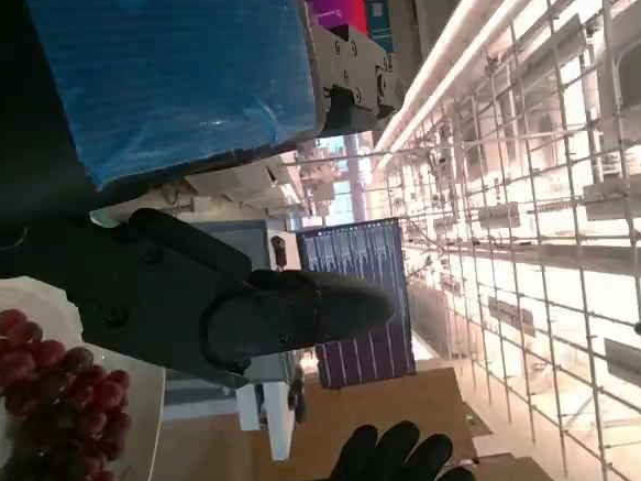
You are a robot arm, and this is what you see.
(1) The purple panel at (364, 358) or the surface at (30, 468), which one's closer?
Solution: surface at (30, 468)
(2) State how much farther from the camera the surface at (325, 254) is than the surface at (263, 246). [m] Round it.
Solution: 0.4
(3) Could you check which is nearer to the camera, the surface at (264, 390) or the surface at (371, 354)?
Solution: surface at (264, 390)
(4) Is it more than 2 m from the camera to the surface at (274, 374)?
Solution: No.
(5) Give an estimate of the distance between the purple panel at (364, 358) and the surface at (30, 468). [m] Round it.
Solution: 1.3
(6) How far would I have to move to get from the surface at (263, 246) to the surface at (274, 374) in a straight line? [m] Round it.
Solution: 0.4
